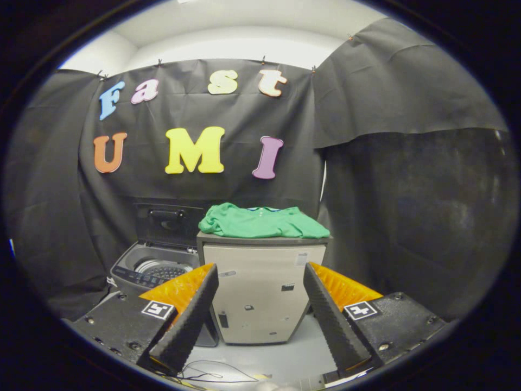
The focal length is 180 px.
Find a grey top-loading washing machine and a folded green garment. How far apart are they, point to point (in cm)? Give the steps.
Grey top-loading washing machine: at (145, 269), depth ≈ 57.6 cm
Folded green garment: at (261, 221), depth ≈ 55.3 cm
Offset in the image plane ≈ 59.1 cm
Depth offset = 57.6 − 55.3 = 2.3 cm
Total distance = √(offset in the image plane² + depth offset²) = √(59.1² + 2.3²) = 59.1 cm
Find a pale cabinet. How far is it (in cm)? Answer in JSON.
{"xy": [259, 293], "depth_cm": 46.1}
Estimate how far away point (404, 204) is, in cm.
48.0
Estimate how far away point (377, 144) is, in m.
0.578
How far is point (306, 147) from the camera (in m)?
1.017
